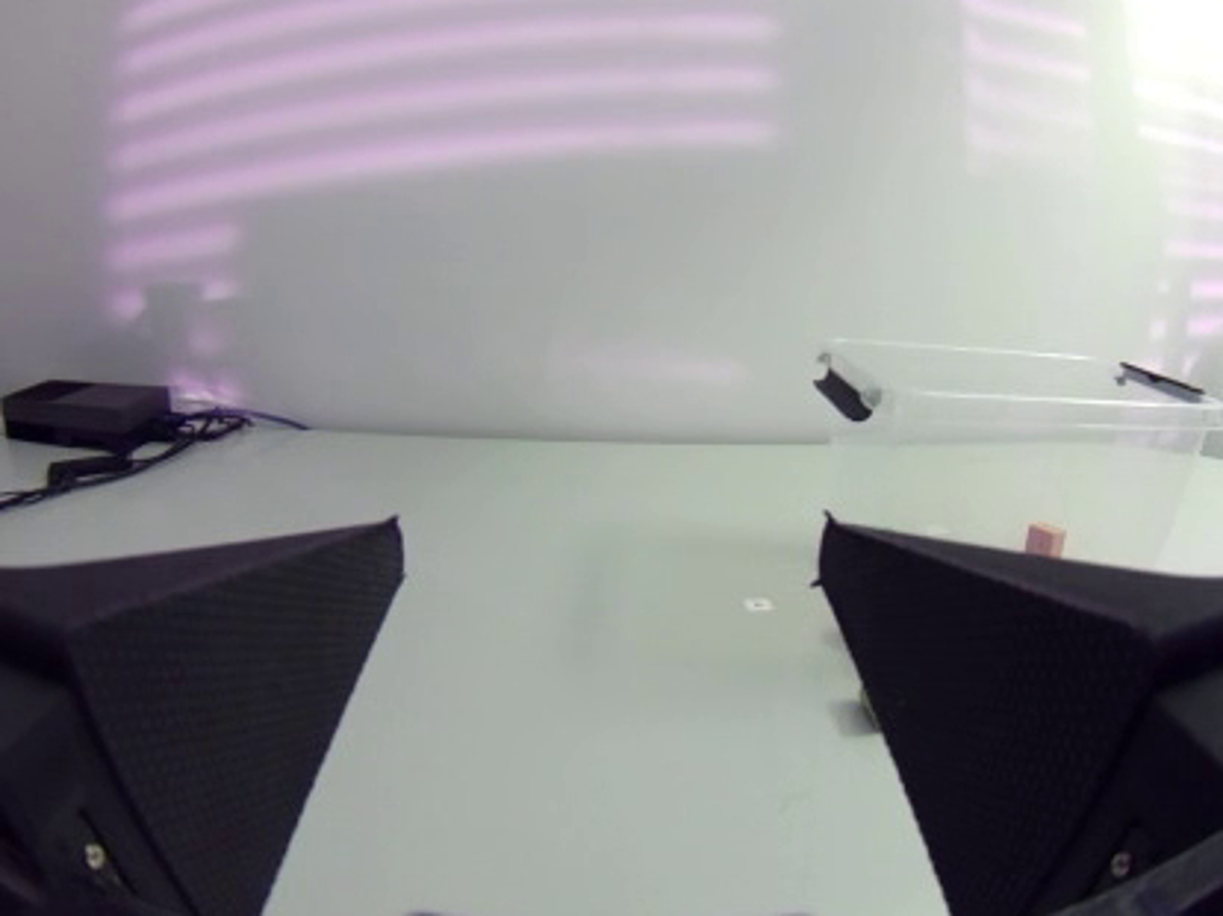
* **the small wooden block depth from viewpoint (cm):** 34.6
